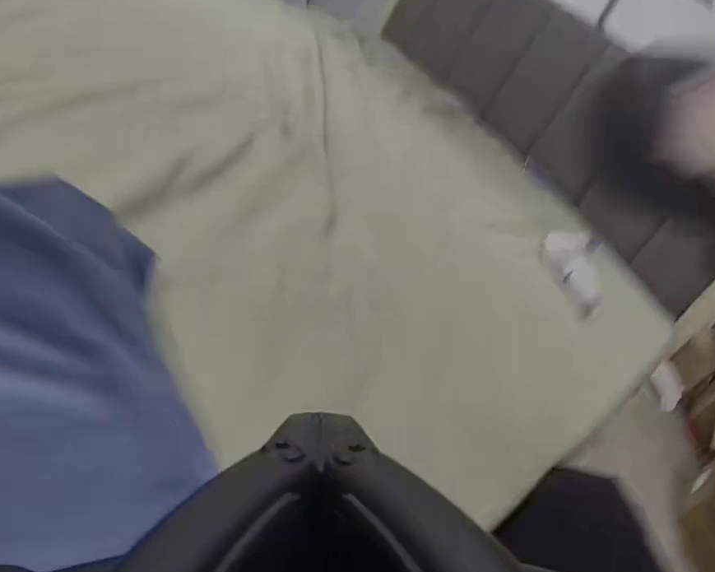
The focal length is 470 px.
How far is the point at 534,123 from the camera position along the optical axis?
954 mm

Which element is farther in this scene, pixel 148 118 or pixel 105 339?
pixel 148 118

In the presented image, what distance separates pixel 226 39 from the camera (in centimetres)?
54.7

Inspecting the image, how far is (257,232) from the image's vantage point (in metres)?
0.298

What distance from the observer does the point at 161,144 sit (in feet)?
0.991

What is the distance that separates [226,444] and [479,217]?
0.448 m

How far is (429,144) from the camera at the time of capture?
2.174 feet

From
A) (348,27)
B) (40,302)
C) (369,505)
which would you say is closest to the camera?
(369,505)

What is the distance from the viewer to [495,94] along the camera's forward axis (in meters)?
1.010

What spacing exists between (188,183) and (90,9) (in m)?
0.319

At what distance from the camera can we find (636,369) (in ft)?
1.680

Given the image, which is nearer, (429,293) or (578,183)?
(429,293)

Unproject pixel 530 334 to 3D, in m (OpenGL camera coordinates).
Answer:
(0.160, -0.048, -0.418)

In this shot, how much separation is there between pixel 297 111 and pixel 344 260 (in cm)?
23.5

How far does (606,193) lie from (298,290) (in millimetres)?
819

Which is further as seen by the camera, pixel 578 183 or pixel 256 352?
pixel 578 183

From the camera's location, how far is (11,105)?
0.235 metres

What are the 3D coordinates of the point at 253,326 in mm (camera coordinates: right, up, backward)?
(-54, -22, -244)

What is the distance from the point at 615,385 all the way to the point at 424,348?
10.66 inches

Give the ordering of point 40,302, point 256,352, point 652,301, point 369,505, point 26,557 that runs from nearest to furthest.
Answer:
1. point 369,505
2. point 26,557
3. point 40,302
4. point 256,352
5. point 652,301

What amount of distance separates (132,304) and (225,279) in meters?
0.065

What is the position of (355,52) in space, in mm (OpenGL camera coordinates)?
(-1, 487, -895)

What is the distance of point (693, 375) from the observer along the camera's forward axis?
191.2 cm
